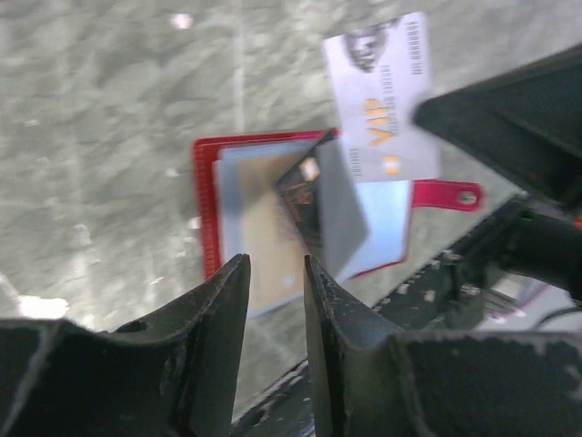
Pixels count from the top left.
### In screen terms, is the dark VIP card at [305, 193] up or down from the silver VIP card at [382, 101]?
down

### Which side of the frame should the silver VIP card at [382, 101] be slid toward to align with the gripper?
left

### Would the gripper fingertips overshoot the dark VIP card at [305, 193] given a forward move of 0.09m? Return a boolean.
true

